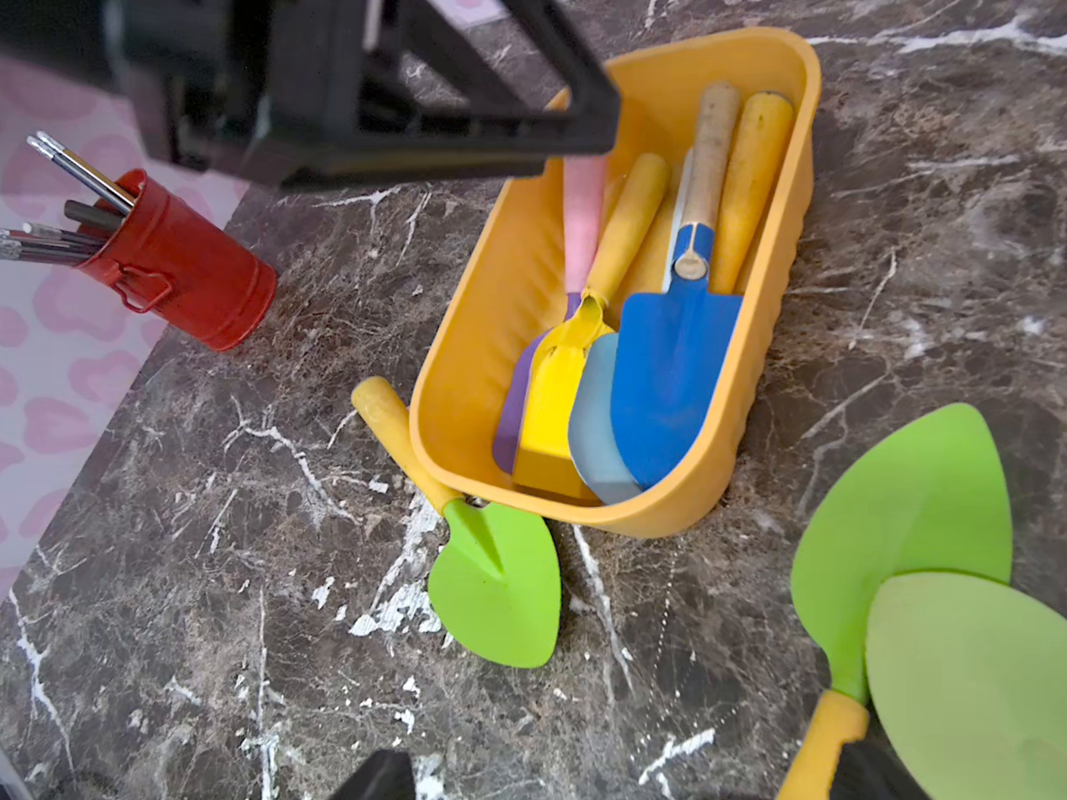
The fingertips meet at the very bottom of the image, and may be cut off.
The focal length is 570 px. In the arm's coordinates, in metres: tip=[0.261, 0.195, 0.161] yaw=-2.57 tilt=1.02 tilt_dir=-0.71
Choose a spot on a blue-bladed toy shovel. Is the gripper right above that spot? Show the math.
Blue-bladed toy shovel: at (678, 325)
Spot straight below the gripper: (780, 787)
Error right in the image ≈ -0.016 m
Error up in the image ≈ 0.178 m
Image right, in the arm's axes = (cos(yaw), sin(yaw)) = (cos(-2.57), sin(-2.57)) = (-0.841, -0.541)
Image up, in the arm's axes = (-sin(yaw), cos(yaw)) = (0.541, -0.841)
Move = error right · image right + error up · image up = -0.016 · (-0.841, -0.541) + 0.178 · (0.541, -0.841) = (0.110, -0.141) m
Target = tip + move = (0.261, 0.195) + (0.110, -0.141) = (0.371, 0.054) m
Length of the move = √(0.110² + (-0.141)²) = 0.179 m
Lined up (within 0.02 m)? 0.179 ≥ 0.02, so no
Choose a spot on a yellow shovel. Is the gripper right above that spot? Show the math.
Yellow shovel: at (543, 469)
Spot straight below the gripper: (780, 787)
Error right in the image ≈ -0.102 m
Error up in the image ≈ 0.137 m
Image right, in the arm's axes = (cos(yaw), sin(yaw)) = (cos(-2.57), sin(-2.57)) = (-0.841, -0.541)
Image up, in the arm's axes = (-sin(yaw), cos(yaw)) = (0.541, -0.841)
Move = error right · image right + error up · image up = -0.102 · (-0.841, -0.541) + 0.137 · (0.541, -0.841) = (0.160, -0.060) m
Target = tip + move = (0.261, 0.195) + (0.160, -0.060) = (0.421, 0.135) m
Length of the move = √(0.160² + (-0.060)²) = 0.171 m
Lined up (within 0.02 m)? 0.171 ≥ 0.02, so no
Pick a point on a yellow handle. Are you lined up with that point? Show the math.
Yellow handle: at (374, 396)
Spot straight below the gripper: (780, 787)
Error right in the image ≈ -0.210 m
Error up in the image ≈ 0.195 m
Image right, in the arm's axes = (cos(yaw), sin(yaw)) = (cos(-2.57), sin(-2.57)) = (-0.841, -0.541)
Image up, in the arm's axes = (-sin(yaw), cos(yaw)) = (0.541, -0.841)
Move = error right · image right + error up · image up = -0.210 · (-0.841, -0.541) + 0.195 · (0.541, -0.841) = (0.282, -0.050) m
Target = tip + move = (0.261, 0.195) + (0.282, -0.050) = (0.543, 0.145) m
Length of the move = √(0.282² + (-0.050)²) = 0.286 m
Lined up (within 0.02 m)? 0.286 ≥ 0.02, so no
